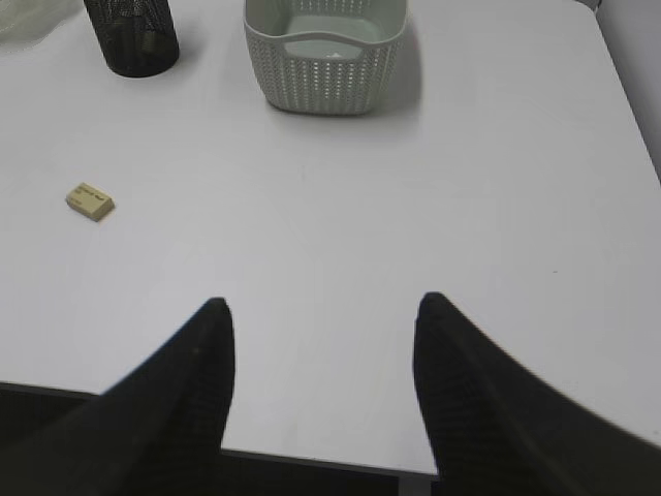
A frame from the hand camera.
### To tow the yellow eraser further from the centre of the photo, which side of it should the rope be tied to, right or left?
left

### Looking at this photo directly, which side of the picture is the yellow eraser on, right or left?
left

